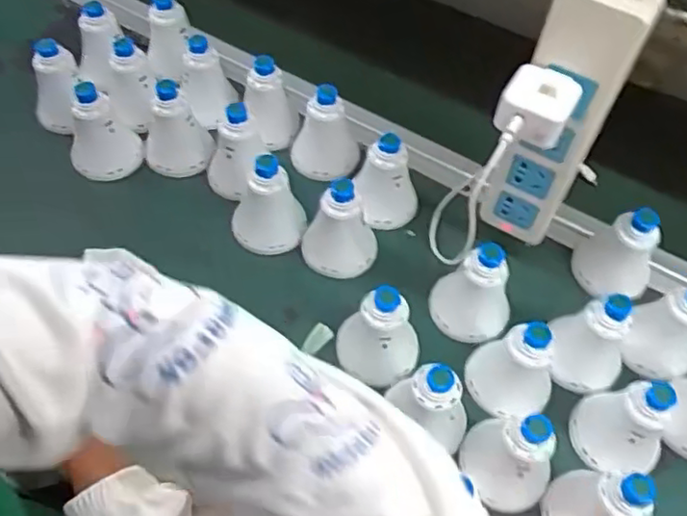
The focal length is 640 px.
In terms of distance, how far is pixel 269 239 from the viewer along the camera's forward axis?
56.7 centimetres

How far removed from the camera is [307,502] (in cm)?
28.1

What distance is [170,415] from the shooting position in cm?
28.0

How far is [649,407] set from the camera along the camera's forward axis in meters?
0.434

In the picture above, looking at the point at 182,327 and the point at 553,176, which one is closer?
the point at 182,327

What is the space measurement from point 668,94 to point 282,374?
617mm

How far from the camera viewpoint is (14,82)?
0.702 m

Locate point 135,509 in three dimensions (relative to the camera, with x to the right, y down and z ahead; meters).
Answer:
(-0.119, 0.144, 0.368)

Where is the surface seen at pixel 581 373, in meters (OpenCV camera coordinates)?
(0.186, 0.090, 0.505)

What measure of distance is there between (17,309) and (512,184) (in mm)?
373

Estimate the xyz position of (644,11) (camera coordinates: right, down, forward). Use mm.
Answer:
(171, -140, 367)

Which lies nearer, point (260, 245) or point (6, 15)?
point (260, 245)

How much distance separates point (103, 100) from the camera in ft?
1.896

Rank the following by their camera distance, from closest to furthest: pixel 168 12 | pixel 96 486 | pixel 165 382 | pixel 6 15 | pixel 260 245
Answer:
pixel 165 382, pixel 96 486, pixel 260 245, pixel 168 12, pixel 6 15

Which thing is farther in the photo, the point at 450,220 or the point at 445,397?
the point at 450,220

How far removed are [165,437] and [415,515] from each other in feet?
0.381

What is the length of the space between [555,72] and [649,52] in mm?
340

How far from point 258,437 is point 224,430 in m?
0.015

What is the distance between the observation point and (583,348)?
497 millimetres

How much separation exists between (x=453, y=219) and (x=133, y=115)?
1.097 feet

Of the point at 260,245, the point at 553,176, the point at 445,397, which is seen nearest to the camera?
the point at 445,397

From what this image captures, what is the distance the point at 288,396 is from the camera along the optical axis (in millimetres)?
280

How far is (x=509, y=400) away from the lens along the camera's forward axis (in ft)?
1.608
